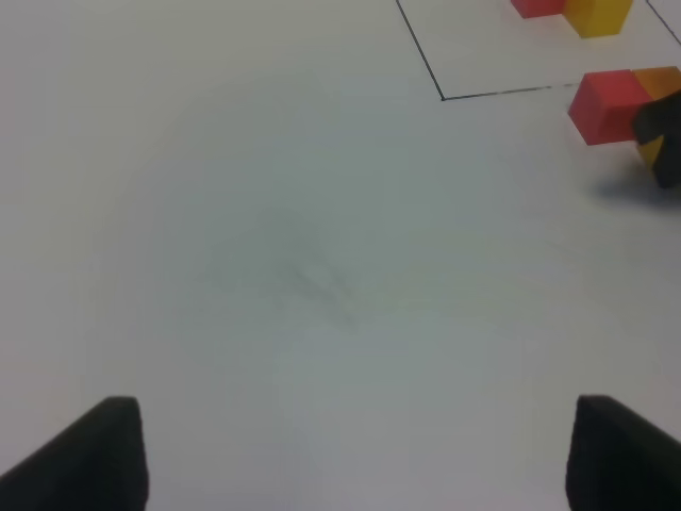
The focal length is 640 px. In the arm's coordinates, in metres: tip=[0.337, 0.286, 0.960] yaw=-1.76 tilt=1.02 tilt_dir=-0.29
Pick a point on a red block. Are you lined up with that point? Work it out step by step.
Red block: at (604, 105)
Spot straight below the gripper: below the picture
Error right in the picture ≈ 0.175 m
Error up in the picture ≈ 0.251 m
Picture right, in the arm's axes = (cos(yaw), sin(yaw)) = (cos(-1.76), sin(-1.76)) = (-0.188, -0.982)
Picture up, in the arm's axes = (-sin(yaw), cos(yaw)) = (0.982, -0.188)
Move = error right × picture right + error up × picture up = 0.175 × (-0.188, -0.982) + 0.251 × (0.982, -0.188) = (0.214, -0.219) m
Target = tip + move = (0.337, 0.286) + (0.214, -0.219) = (0.551, 0.067) m
Length of the move = √(0.214² + (-0.219)²) = 0.306 m
Lined up (within 0.02 m)? 0.306 ≥ 0.02, so no
